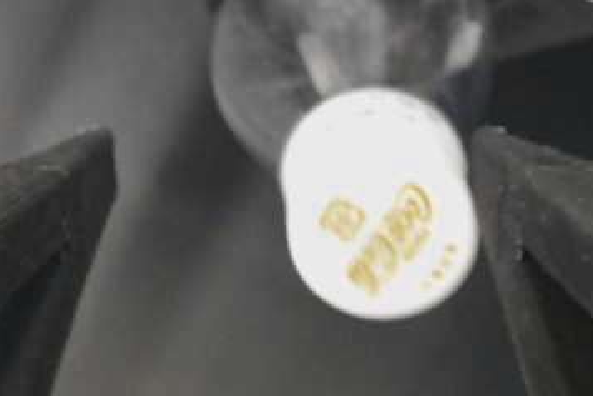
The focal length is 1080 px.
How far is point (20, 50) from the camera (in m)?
0.363
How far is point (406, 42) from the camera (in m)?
0.221
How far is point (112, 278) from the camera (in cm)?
39.1
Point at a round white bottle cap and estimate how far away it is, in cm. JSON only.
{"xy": [377, 202], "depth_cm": 17.2}
